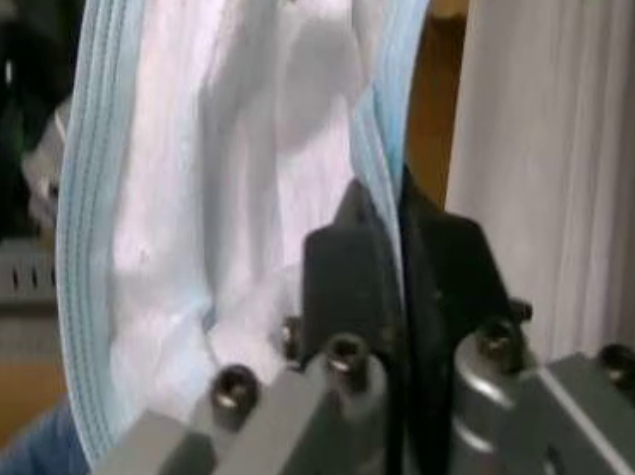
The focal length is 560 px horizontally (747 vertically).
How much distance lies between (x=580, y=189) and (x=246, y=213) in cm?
49.1

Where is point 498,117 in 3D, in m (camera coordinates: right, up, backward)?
(0.204, 0.102, -0.613)

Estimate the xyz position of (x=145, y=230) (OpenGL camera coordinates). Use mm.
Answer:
(-48, 2, -155)

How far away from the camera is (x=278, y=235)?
154 mm

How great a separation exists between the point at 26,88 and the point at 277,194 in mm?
145

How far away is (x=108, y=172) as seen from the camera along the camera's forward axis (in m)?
0.16

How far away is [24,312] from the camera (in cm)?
96.3

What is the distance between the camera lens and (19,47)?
235 millimetres

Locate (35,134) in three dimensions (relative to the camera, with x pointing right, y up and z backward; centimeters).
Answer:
(-12.1, 3.3, -23.6)

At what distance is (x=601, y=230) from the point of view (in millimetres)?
550

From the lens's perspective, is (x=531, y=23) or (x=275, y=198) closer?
(x=275, y=198)

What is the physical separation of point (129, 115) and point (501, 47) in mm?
520

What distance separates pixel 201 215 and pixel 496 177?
1.761 ft

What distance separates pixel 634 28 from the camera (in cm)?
49.8

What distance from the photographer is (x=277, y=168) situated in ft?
0.51

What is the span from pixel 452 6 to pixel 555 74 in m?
0.17

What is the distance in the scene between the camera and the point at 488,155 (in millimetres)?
627

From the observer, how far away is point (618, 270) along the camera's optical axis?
56.1 cm

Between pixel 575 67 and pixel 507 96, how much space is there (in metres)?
0.08
